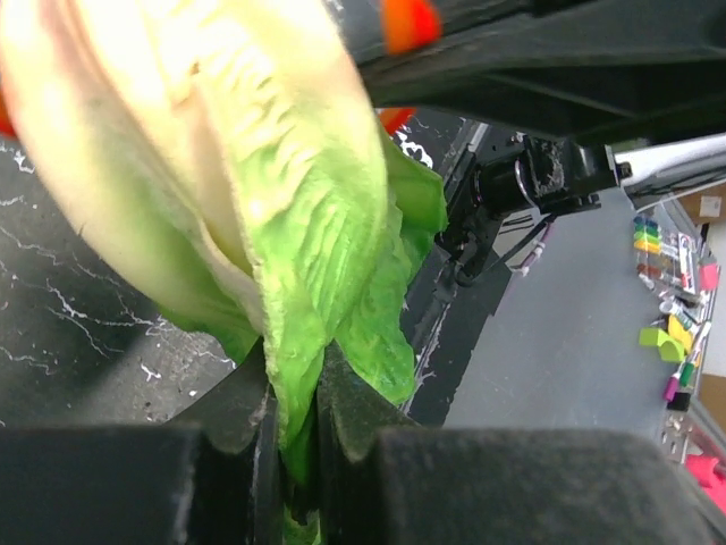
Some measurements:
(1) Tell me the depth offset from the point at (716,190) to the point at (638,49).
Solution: -2642 millimeters
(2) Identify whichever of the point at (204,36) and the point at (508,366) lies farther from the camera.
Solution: The point at (508,366)
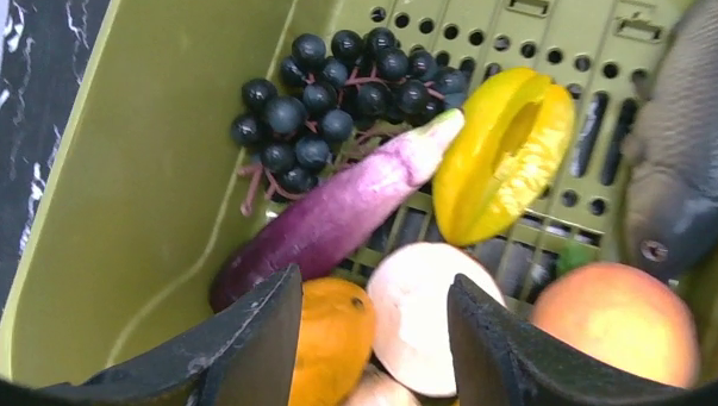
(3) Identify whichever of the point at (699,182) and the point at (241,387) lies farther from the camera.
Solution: The point at (699,182)
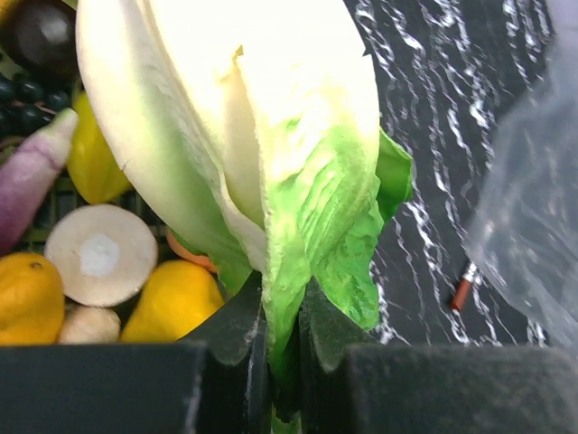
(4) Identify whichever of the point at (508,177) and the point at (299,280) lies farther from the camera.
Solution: The point at (508,177)
